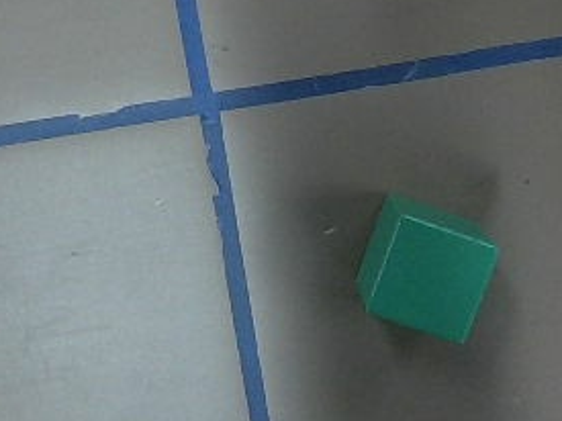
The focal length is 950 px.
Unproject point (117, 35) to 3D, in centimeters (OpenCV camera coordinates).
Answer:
(-8.1, -8.6, 46.2)

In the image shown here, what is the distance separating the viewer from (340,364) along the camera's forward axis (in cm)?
50.3

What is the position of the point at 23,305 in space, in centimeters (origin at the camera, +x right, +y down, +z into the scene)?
(-13.1, 4.8, 49.2)

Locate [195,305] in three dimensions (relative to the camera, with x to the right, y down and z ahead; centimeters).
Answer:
(-4.4, 4.8, 49.4)

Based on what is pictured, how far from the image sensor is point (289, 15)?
1.514ft

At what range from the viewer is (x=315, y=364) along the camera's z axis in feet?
1.649

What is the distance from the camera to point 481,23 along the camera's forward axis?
464 mm

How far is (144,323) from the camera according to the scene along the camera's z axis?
1.626 feet

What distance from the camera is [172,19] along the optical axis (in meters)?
0.461

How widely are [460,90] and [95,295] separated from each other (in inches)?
8.39

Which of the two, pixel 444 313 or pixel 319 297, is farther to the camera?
pixel 319 297

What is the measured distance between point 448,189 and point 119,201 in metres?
0.167

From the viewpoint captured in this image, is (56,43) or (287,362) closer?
(56,43)

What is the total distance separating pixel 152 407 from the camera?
50.6 cm

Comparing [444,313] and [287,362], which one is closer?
[444,313]

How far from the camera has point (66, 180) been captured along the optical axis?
478 millimetres

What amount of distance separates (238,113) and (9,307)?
15.4 cm

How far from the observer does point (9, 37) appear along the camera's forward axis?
0.461 meters

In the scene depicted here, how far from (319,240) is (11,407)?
18.2 cm

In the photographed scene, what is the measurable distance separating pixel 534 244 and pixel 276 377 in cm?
15.0

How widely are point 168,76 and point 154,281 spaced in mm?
105
